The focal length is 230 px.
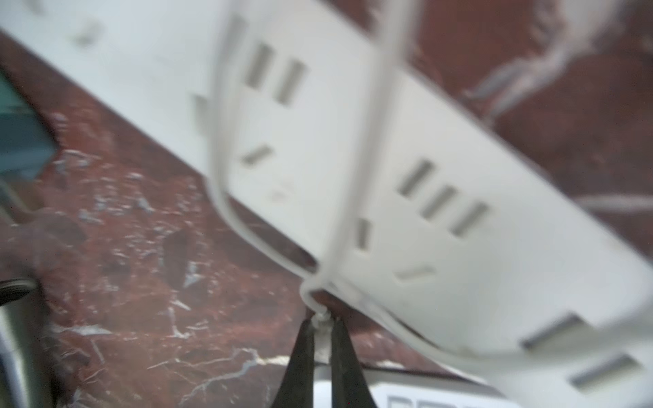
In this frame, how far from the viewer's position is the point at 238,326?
0.110 meters

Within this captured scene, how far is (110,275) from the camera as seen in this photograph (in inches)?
4.64

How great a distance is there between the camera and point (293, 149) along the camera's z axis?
0.046 metres

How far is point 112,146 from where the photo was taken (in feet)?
0.287

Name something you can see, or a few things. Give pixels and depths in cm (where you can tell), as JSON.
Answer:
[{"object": "power strip", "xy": [459, 159], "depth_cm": 4.1}, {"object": "white cable", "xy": [359, 159]}]

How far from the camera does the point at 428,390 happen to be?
9.5 centimetres

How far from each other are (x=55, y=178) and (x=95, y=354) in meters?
0.123

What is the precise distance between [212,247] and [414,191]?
0.083 metres

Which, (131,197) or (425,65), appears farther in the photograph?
(131,197)

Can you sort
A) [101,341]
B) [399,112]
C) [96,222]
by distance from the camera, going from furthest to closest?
[101,341], [96,222], [399,112]

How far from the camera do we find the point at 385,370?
99 millimetres

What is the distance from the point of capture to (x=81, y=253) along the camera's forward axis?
0.116m

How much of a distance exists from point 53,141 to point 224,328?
4.04 inches

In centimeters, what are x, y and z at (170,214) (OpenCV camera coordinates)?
(-6.2, 0.5, 9.4)

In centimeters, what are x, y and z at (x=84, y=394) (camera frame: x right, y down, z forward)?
(-18.6, 14.3, 18.1)

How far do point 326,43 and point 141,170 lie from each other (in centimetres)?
8.7

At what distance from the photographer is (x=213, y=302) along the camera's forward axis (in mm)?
108

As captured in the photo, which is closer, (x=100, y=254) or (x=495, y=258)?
(x=495, y=258)
